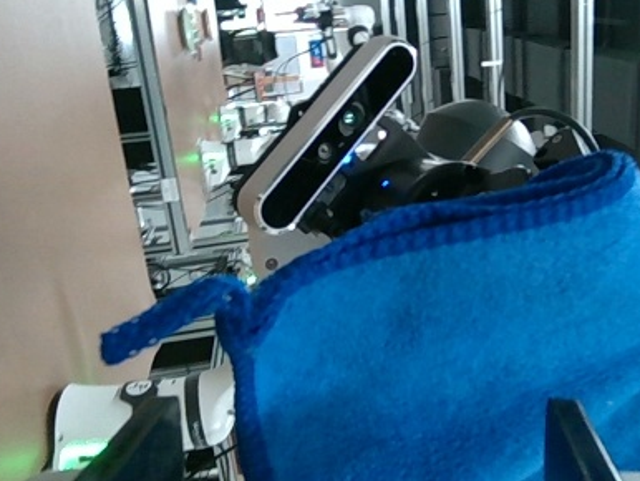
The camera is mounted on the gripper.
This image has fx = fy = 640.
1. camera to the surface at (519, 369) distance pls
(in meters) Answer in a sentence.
Seen from the camera, the surface at (519, 369) lies at a depth of 0.18 metres.
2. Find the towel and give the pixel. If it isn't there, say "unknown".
(468, 355)
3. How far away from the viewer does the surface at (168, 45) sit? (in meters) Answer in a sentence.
In this image, the depth of the surface at (168, 45) is roughly 2.39 metres.
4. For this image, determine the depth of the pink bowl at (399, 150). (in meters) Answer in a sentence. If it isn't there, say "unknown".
unknown
